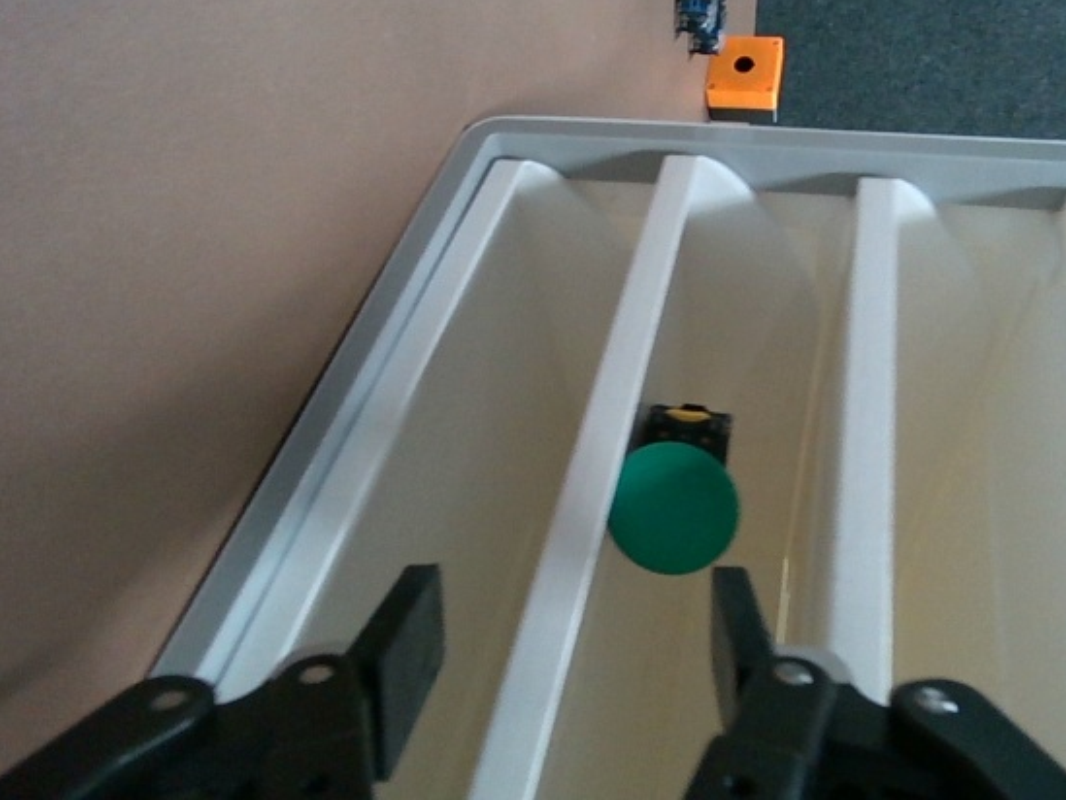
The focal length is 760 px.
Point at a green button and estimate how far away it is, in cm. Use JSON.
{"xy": [676, 500], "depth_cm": 21.0}
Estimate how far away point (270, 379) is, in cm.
19.7
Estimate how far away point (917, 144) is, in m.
0.253
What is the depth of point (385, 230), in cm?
24.2
